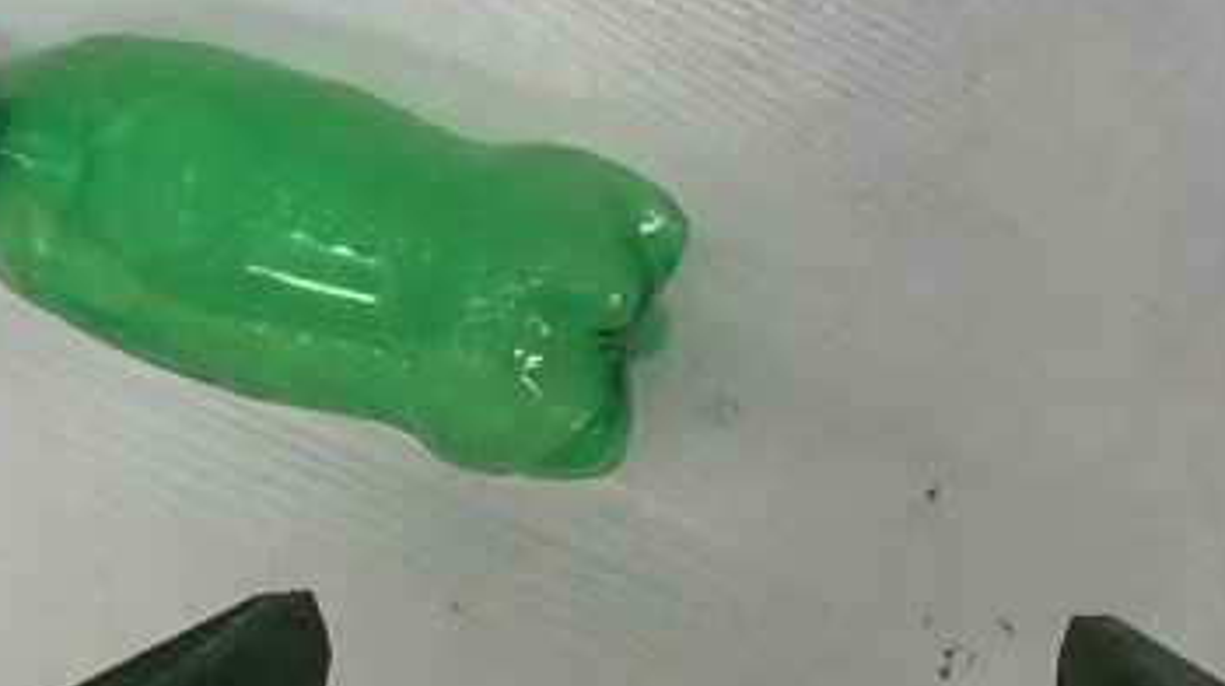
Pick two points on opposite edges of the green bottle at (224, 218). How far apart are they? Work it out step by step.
Physical size ≈ 5.5 cm
Endpoints: (181, 369), (270, 64)
Size in the image = √((270 - 181)² + (369 - 64)²) = 318 px
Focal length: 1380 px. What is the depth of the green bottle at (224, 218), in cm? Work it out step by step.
Depth = focal length × physical size / size in the image = 1380 × 5.5 / 318 = 23.9 cm
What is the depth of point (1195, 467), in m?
0.320
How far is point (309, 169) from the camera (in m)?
0.226
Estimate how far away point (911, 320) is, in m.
0.303
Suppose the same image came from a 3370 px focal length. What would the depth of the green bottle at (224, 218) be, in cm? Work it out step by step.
Depth = focal length × physical size / size in the image = 3370 × 5.5 / 318 = 58.3 cm
